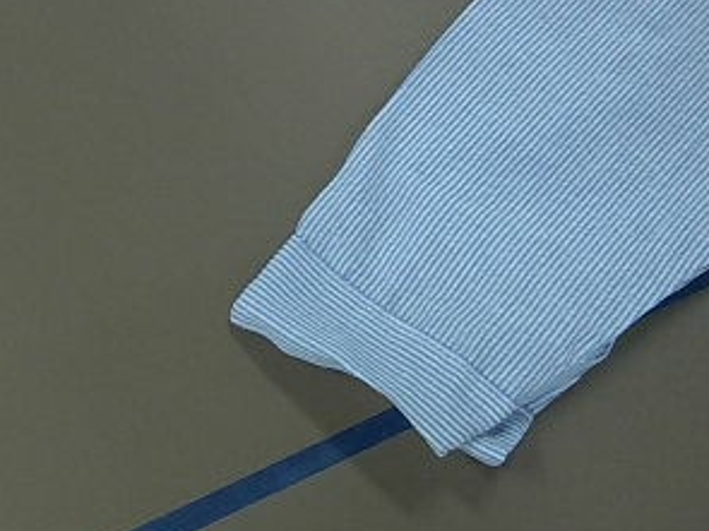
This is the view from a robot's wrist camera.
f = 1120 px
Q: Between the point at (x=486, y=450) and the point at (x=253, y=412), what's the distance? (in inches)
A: 3.4
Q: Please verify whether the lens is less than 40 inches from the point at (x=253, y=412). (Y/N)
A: Y
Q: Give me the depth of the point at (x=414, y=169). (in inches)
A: 17.7
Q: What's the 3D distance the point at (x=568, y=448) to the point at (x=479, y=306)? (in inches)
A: 2.5
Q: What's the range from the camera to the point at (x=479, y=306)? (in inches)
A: 16.9
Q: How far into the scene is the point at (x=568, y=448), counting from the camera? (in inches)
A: 17.0
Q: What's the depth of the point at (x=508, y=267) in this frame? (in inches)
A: 17.3
